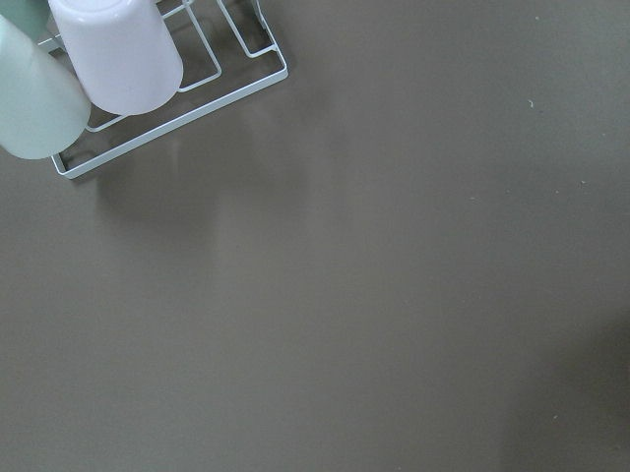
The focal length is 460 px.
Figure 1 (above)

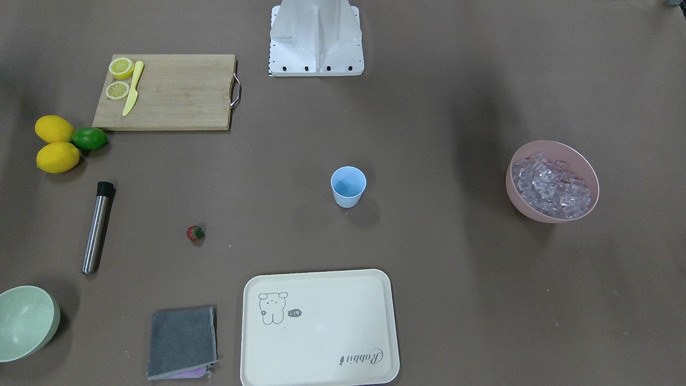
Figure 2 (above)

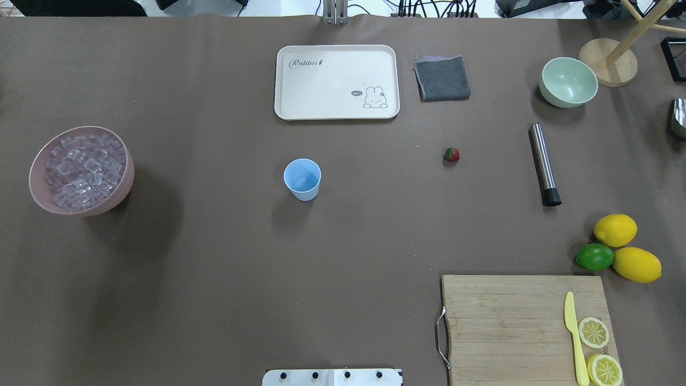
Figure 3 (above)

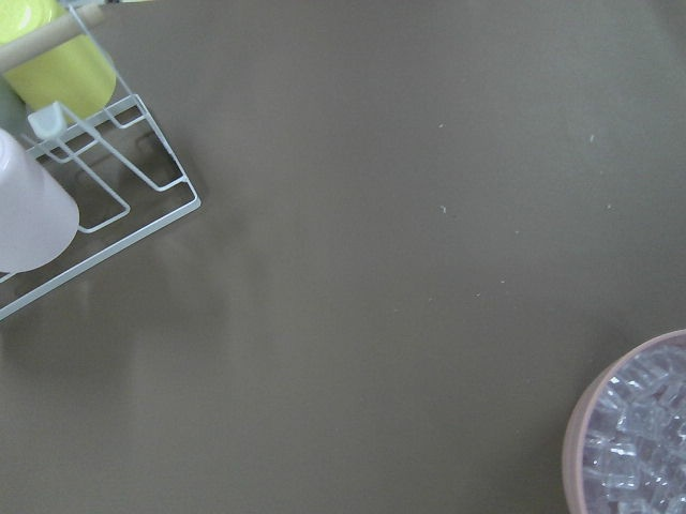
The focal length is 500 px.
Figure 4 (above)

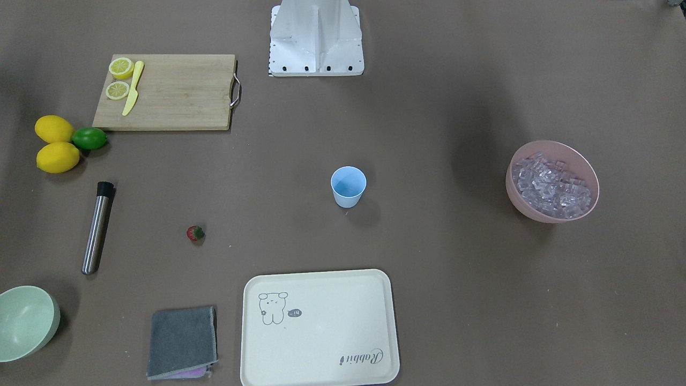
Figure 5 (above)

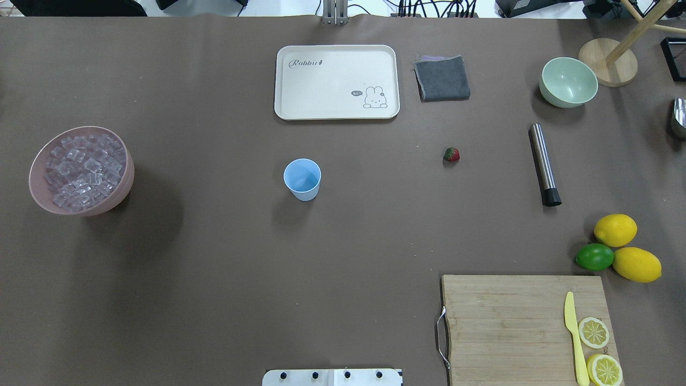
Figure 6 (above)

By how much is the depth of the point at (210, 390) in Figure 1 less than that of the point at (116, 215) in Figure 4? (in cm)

6.6

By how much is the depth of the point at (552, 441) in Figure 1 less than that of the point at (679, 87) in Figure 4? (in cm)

12.4

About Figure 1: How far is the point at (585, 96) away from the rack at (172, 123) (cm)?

37.8

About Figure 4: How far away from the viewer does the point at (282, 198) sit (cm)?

46.3

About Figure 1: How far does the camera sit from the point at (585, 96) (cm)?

41.8

